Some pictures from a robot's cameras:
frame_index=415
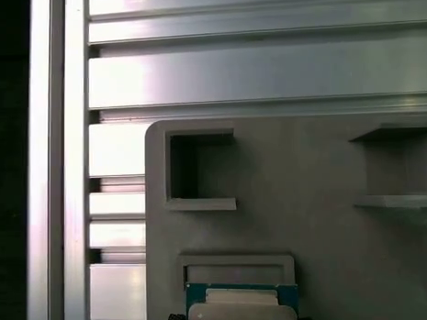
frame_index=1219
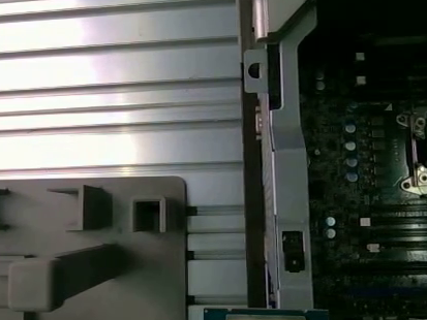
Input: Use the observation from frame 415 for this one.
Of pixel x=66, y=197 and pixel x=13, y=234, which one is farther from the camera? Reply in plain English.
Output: Pixel x=13, y=234 is further away.
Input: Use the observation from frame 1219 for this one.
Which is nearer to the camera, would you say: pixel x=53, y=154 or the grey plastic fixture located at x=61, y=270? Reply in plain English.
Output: The grey plastic fixture located at x=61, y=270.
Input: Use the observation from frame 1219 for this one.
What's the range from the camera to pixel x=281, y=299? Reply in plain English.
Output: I'd say 19.2 cm.
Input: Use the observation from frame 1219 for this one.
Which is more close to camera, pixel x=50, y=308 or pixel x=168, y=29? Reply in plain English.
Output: Pixel x=50, y=308 is nearer the lens.
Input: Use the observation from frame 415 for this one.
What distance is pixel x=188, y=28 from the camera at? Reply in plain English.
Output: Somewhere near 21.0 cm.
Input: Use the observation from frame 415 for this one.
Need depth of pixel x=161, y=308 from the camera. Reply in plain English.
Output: Around 19.0 cm.
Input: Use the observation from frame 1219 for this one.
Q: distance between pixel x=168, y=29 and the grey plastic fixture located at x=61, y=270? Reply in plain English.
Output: Estimated: 25.2 cm.
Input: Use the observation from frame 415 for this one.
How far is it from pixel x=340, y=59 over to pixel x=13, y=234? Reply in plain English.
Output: roughly 111.1 cm
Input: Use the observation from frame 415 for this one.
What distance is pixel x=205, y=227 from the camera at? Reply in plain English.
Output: About 19.4 cm.
